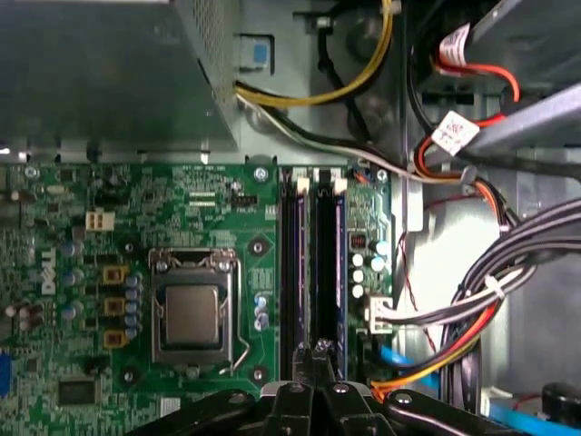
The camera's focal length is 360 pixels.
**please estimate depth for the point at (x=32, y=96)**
12.7 centimetres.

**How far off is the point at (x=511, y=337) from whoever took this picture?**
23.9 centimetres.

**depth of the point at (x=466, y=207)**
23.6 centimetres.

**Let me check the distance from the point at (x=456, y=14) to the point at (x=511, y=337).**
20.2 centimetres.

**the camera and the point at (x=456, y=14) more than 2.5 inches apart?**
Yep.

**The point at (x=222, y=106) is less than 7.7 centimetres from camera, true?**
Nope.

